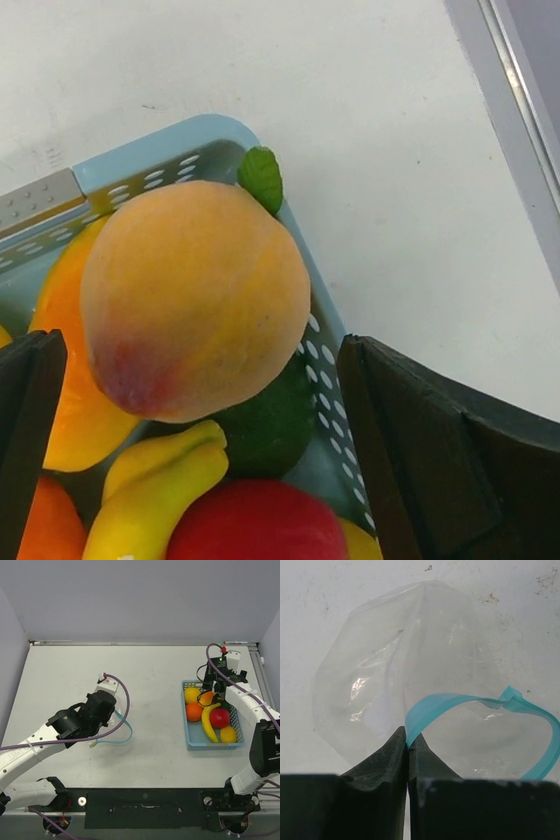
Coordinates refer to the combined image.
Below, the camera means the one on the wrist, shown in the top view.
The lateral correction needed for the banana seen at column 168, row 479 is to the left.
